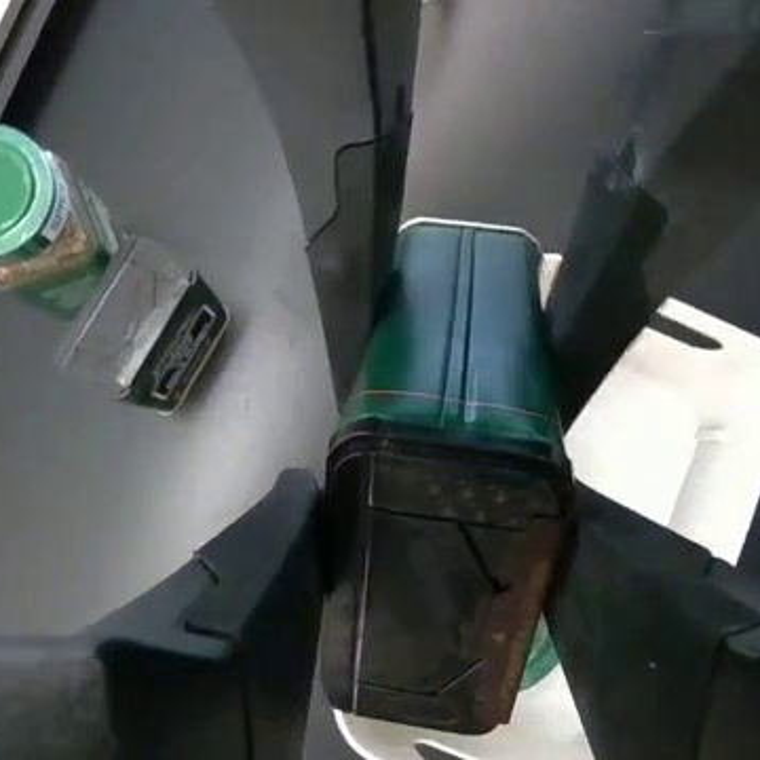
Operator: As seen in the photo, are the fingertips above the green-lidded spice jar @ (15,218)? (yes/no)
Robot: no
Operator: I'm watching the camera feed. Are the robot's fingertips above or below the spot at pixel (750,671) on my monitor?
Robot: above
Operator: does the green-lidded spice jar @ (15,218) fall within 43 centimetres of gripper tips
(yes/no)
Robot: yes
